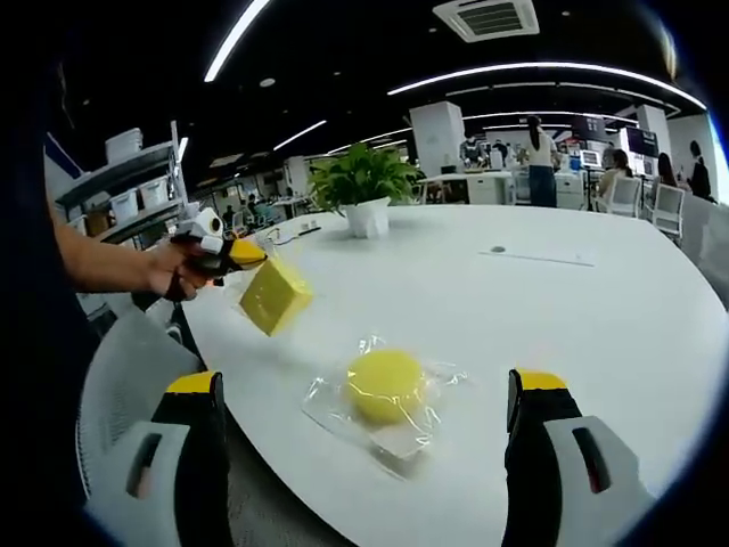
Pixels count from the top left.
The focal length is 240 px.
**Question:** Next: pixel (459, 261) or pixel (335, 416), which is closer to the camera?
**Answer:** pixel (335, 416)

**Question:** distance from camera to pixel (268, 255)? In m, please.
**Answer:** 0.305 m

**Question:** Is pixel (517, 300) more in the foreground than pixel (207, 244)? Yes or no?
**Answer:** no

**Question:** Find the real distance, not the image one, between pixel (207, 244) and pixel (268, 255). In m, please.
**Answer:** 0.093 m

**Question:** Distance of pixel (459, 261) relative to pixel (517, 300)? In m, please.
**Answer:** 0.195 m

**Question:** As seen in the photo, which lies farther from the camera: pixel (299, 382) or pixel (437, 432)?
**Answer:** pixel (299, 382)

